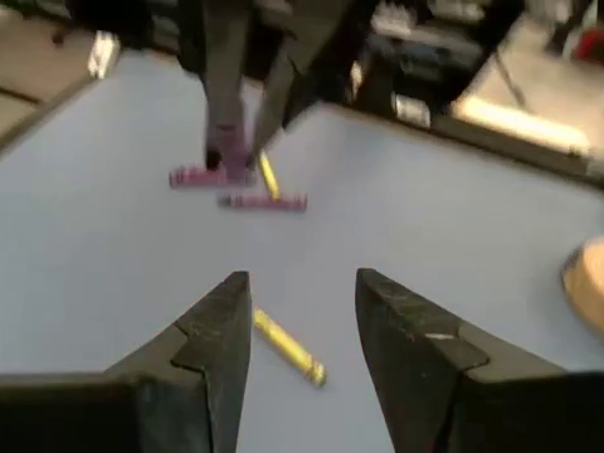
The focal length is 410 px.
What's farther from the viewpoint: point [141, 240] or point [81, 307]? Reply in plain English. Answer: Point [141, 240], by depth.
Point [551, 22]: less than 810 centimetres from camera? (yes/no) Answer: yes
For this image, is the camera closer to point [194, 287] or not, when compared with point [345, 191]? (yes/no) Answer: yes
